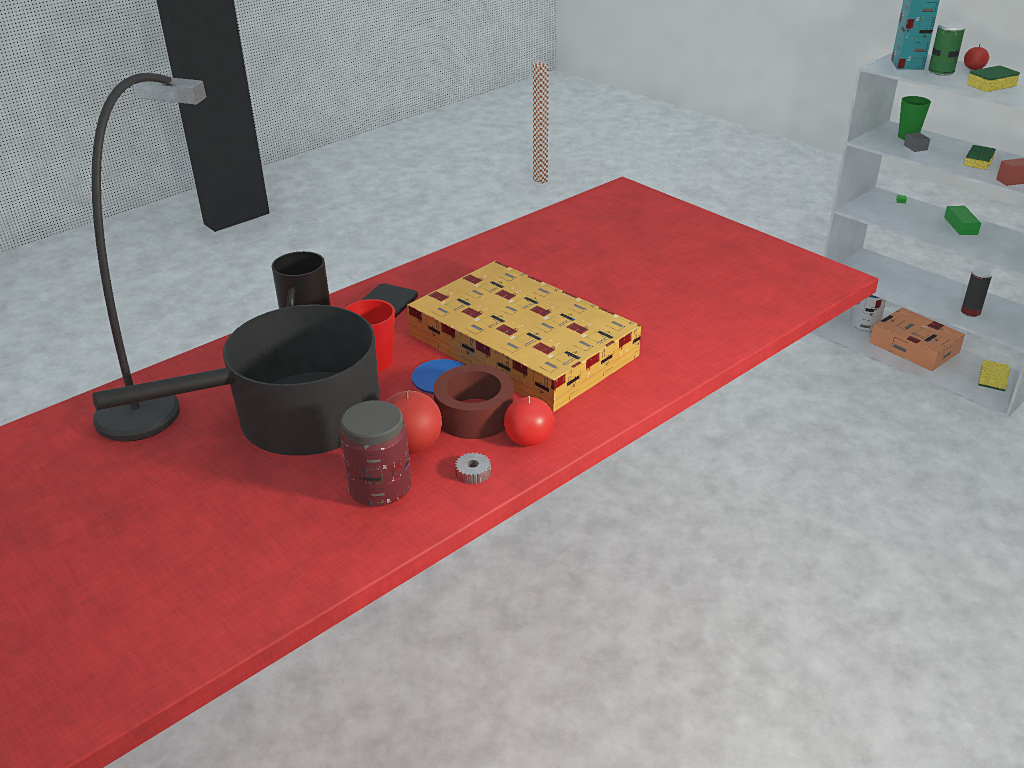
Comparing the box at (x=525, y=332) and the gear at (x=473, y=468), the more distant object is the box.
From the lens, the pot at (x=284, y=360) is about five feet away.
Point (x=474, y=416) appears at a camera distance of four feet.
